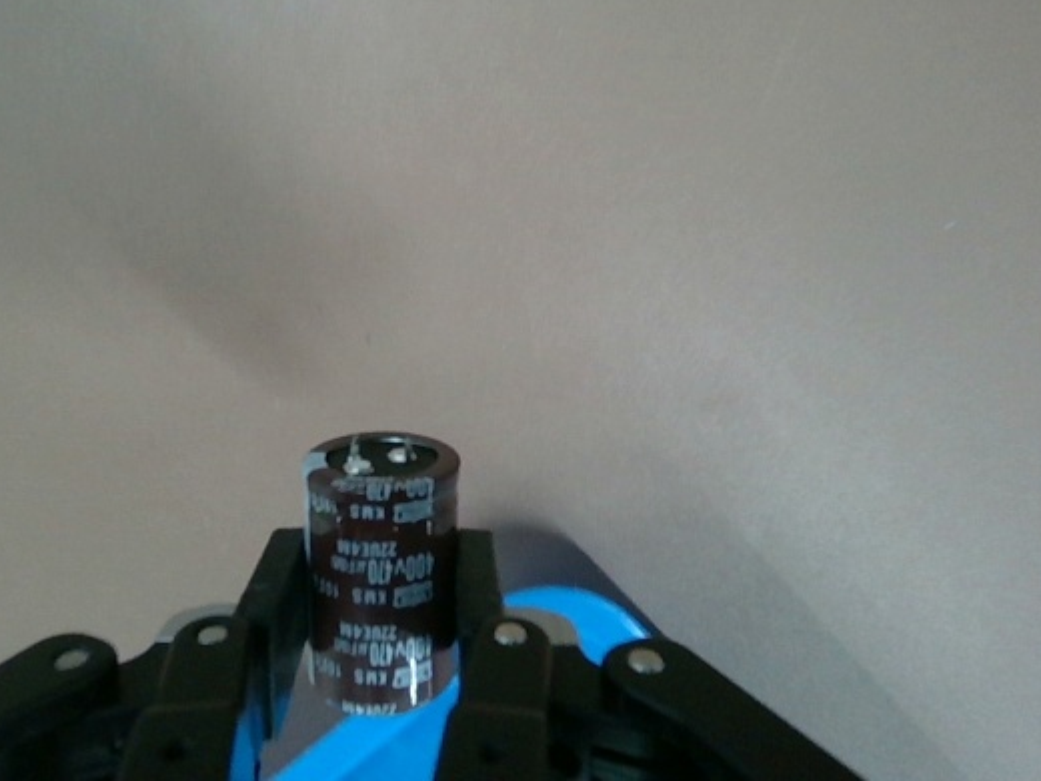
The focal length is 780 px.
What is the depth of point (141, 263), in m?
0.264
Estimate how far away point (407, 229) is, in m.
0.259
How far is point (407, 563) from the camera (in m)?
0.138
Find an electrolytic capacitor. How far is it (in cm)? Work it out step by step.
Position in the image: (379, 541)
Endpoints: (377, 714), (383, 434)
Apparent size = √((383 - 377)² + (714 - 434)²) = 280 px
Actual size ≈ 5.2 cm
Depth = focal length × actual size / apparent size = 780 × 5.2 / 280 = 14.5 cm
